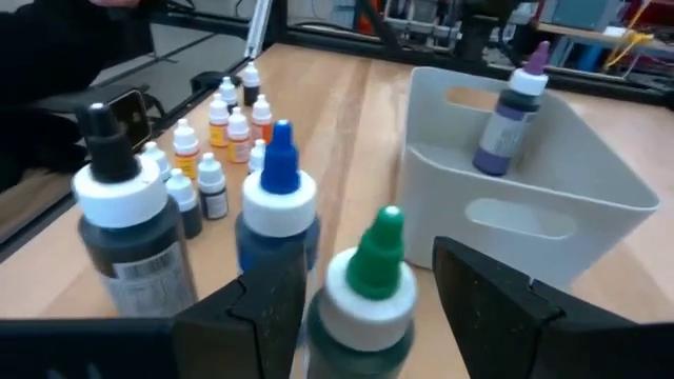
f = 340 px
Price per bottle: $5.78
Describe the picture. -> Large and small squeeze bottles with coloured or white caps stand on a wooden table beside a pale plastic bin with a purple-capped bottle in it, with black gripper fingers in the foreground.
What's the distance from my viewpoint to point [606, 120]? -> Approx. 51.5 centimetres
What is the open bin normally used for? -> Holding or storing things
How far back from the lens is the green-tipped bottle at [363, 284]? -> Approx. 8.8 centimetres
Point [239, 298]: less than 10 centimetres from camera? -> Yes
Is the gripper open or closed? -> The gripper looks open, with its two fingers apart.
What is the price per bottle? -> The price is $5.78 per bottle.
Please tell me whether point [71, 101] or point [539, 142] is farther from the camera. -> Point [71, 101]
